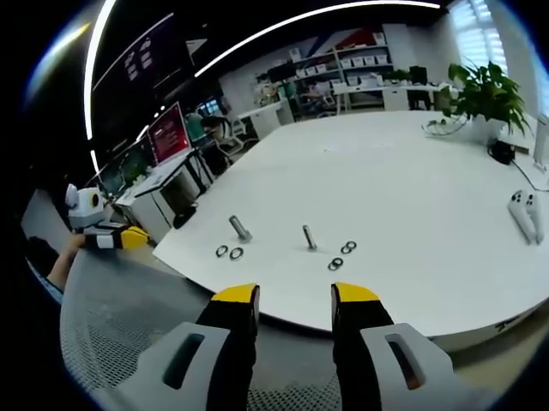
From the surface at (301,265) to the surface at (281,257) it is 4.7 cm.
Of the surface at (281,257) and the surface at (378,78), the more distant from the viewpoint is the surface at (378,78).
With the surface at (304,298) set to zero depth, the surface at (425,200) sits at 5.9 cm.
